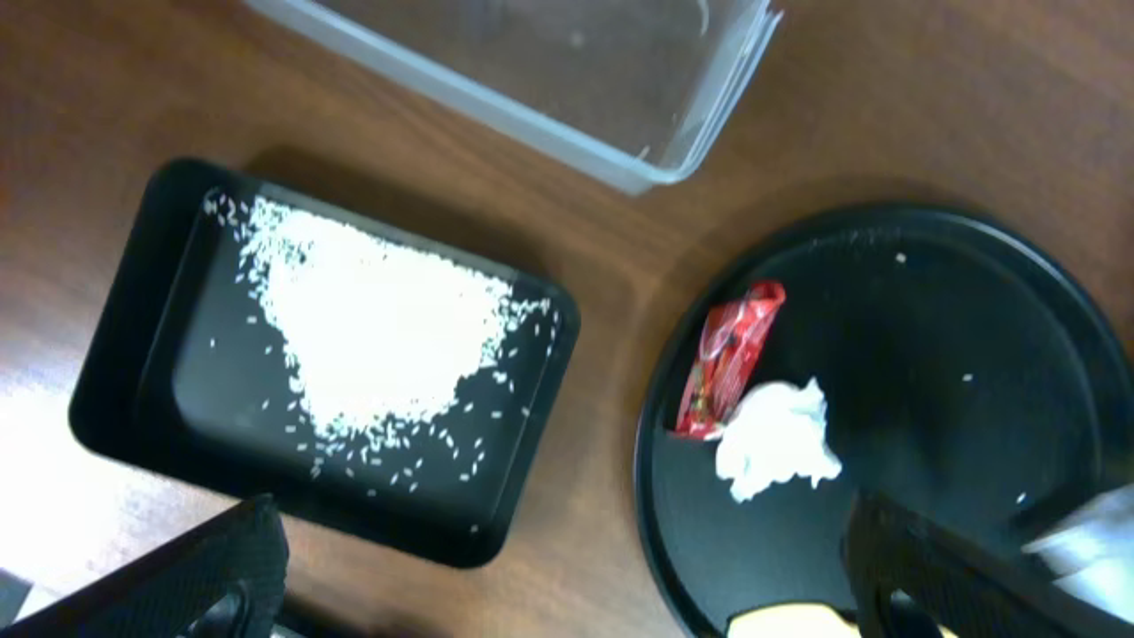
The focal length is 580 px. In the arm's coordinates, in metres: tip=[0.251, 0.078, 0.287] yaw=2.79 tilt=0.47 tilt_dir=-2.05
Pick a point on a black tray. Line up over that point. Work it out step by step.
Black tray: pixel (183, 392)
Where the gripper would land: (538, 376)
Gap right in the picture: about -0.231 m
Gap up in the picture: about -0.012 m
Picture right, in the arm's axes = (cos(yaw), sin(yaw)) = (cos(2.79), sin(2.79)) = (-0.939, 0.344)
Picture up, in the arm's axes = (-sin(yaw), cos(yaw)) = (-0.344, -0.939)
Move = gap right * picture right + gap up * picture up = -0.231 * (-0.939, 0.344) + (-0.012) * (-0.344, -0.939) = (0.221, -0.068) m
New position = tip + move = (0.251, 0.078) + (0.221, -0.068) = (0.472, 0.010) m
Distance to move = sqrt(0.221^2 + (-0.068)^2) = 0.231 m
Lined up before moving (within 0.02 m)? 0.231 >= 0.02, so no
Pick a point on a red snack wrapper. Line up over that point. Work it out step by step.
Red snack wrapper: pixel (737, 325)
Where the gripper would land: (538, 376)
Gap right in the picture: about 0.124 m
Gap up in the picture: about 0.036 m
Picture right, in the arm's axes = (cos(yaw), sin(yaw)) = (cos(2.79), sin(2.79)) = (-0.939, 0.344)
Picture up, in the arm's axes = (-sin(yaw), cos(yaw)) = (-0.344, -0.939)
Move = gap right * picture right + gap up * picture up = 0.124 * (-0.939, 0.344) + 0.036 * (-0.344, -0.939) = (-0.129, 0.009) m
New position = tip + move = (0.251, 0.078) + (-0.129, 0.009) = (0.122, 0.087) m
Distance to move = sqrt((-0.129)^2 + 0.009^2) = 0.129 m
Lined up before moving (within 0.02 m)? 0.129 >= 0.02, so no
